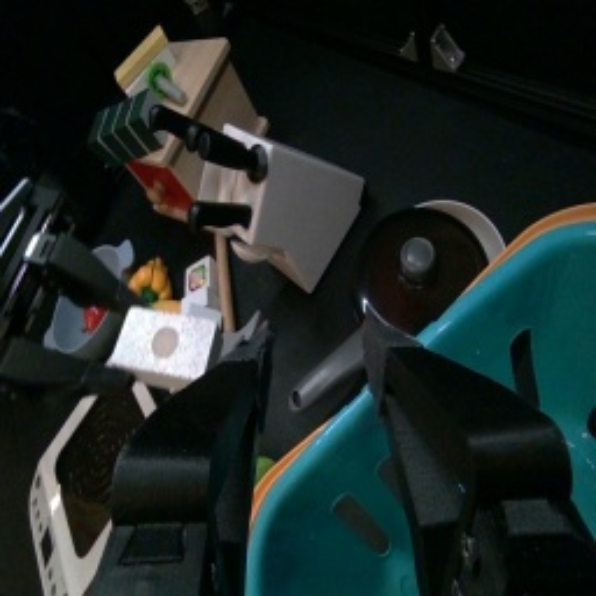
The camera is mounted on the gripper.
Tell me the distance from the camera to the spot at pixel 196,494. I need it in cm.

7.1 cm.

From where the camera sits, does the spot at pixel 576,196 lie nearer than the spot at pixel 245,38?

Yes.

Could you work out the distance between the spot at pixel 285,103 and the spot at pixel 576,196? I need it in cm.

38.4 cm.

